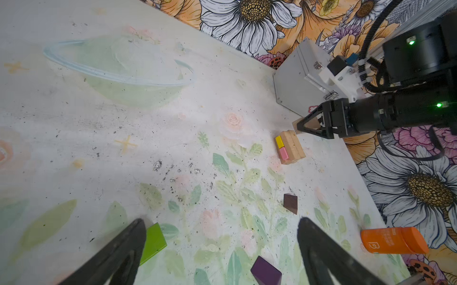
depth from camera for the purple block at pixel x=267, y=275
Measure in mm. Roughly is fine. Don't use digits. two hundred fifty-four millimetres
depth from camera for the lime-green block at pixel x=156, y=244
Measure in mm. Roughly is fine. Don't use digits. one hundred ninety-seven millimetres
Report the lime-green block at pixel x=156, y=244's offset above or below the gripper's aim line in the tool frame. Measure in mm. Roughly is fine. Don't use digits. down: one hundred eleven millimetres
